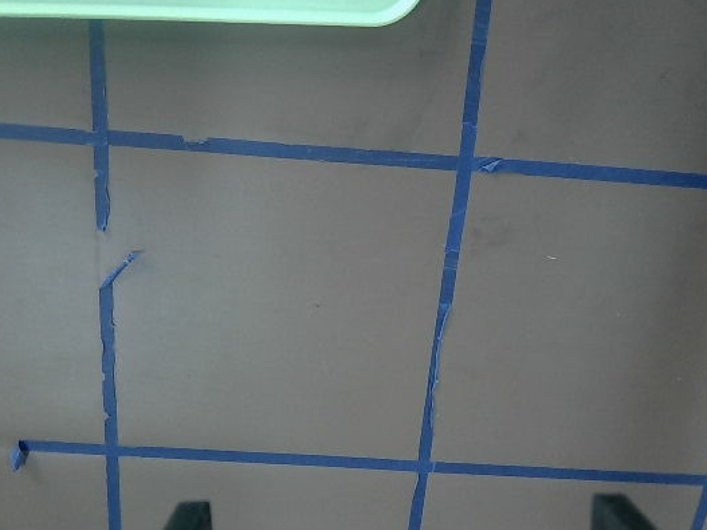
(1) At what distance from the camera does the spot at (189, 391) appear (millimeters)?
Solution: 461
(2) distance camera the spot at (184, 114)
I need it in millimeters.
Solution: 408
(3) Give me the range from the camera to the spot at (252, 376). I need it in millimeters.
Solution: 460
(4) Please estimate how far the spot at (189, 391) lies from the spot at (145, 269). I need it in millimeters.
Solution: 98
(5) In this photo, does the spot at (663, 434) lie less than 700 mm from the point the shot was taken from?
Solution: yes
(6) Report the point-to-point distance between the spot at (252, 376) and the spot at (146, 444). I need it in millimeters.
Solution: 101
(7) Tell me how far into the scene the spot at (145, 269) sits, measured from the camera. I need it in millimeters.
Solution: 435
